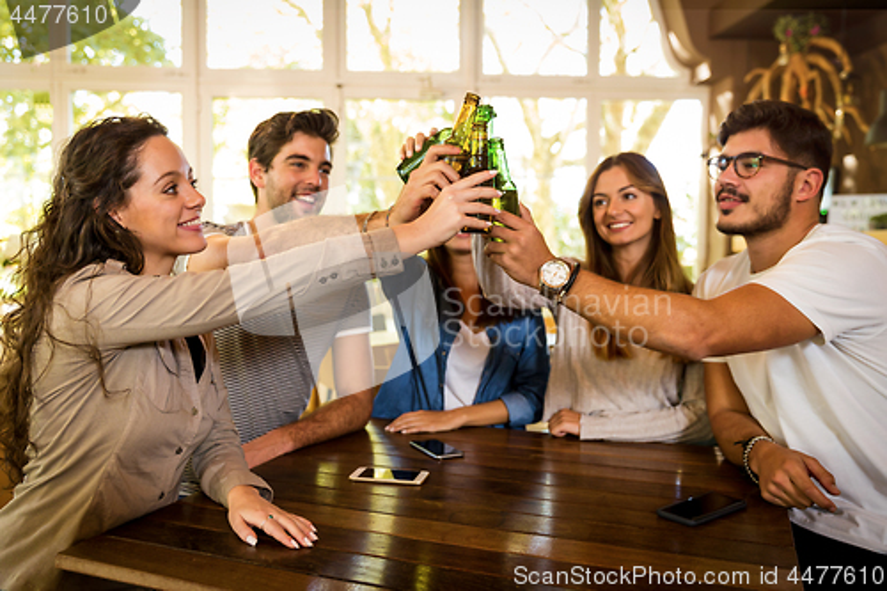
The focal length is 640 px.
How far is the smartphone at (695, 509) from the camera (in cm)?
113.0
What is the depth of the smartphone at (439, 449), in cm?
148.5
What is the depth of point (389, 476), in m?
1.30
